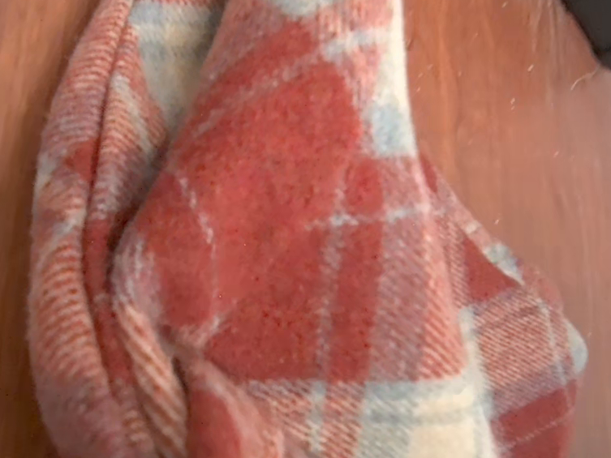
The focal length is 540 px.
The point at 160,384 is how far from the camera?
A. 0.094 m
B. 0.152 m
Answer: A
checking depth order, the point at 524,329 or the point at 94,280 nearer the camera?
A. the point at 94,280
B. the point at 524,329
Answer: A
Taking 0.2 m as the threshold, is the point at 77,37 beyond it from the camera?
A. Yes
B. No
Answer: B
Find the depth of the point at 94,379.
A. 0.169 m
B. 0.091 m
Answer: B
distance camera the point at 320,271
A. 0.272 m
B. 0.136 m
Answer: B
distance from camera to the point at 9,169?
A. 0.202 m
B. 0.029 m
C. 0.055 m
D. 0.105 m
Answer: D
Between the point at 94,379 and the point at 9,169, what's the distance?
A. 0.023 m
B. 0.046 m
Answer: B
